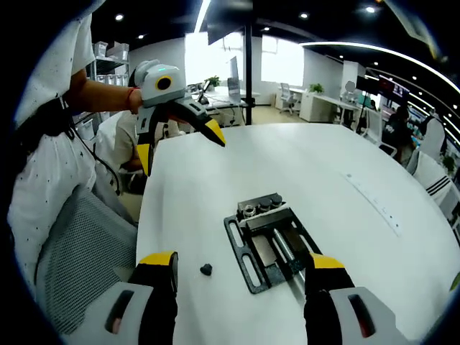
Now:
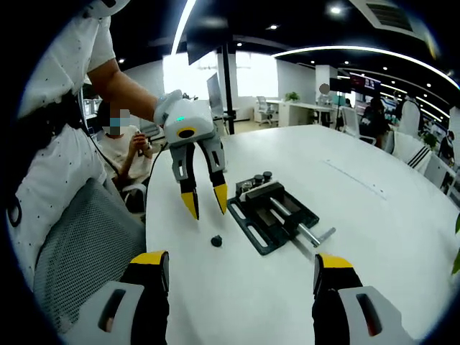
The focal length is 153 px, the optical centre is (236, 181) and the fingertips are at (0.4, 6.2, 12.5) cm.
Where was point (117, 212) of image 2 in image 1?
[107, 220]
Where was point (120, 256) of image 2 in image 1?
[113, 266]
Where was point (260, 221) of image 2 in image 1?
[257, 257]
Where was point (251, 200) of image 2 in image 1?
[251, 231]
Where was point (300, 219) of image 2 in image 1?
[301, 268]
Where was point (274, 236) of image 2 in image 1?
[268, 278]
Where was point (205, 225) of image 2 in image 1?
[197, 249]
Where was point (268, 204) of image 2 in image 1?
[271, 234]
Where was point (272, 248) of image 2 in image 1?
[265, 288]
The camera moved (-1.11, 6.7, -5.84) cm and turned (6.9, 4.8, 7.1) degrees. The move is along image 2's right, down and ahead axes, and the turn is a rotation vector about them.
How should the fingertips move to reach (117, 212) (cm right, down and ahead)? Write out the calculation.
In image 1: (107, 220)
Lens distortion: too large to triangulate
Estimated depth ≈ 23.5 cm
Right of the camera ≈ -24.1 cm
Down from the camera ≈ 6.2 cm
Offset = (right, down, depth) − fingertips = (-24.1, 6.2, 23.5) − (0.4, 6.2, 12.5) = (-24.5, 0.0, 11.0) cm
Between the fingers? no
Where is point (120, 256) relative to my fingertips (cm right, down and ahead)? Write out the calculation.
In image 1: (113, 266)
Lens distortion: too large to triangulate
Estimated depth ≈ 18.7 cm
Right of the camera ≈ -20.6 cm
Down from the camera ≈ 13.2 cm
Offset = (right, down, depth) − fingertips = (-20.6, 13.2, 18.7) − (0.4, 6.2, 12.5) = (-21.0, 7.0, 6.2) cm
Between the fingers? no
